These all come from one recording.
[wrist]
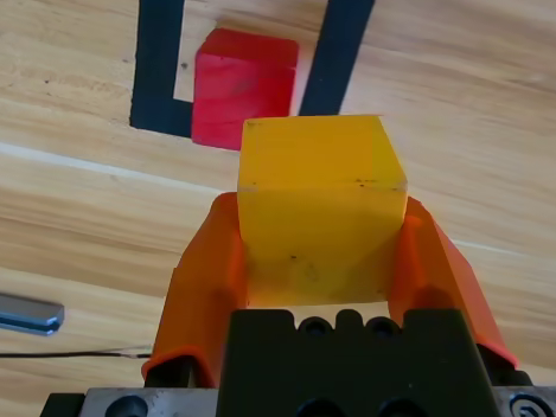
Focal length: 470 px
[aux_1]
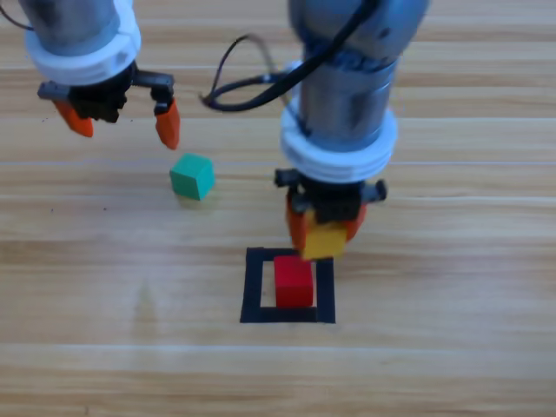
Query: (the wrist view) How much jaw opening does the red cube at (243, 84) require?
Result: Around 1.5 inches
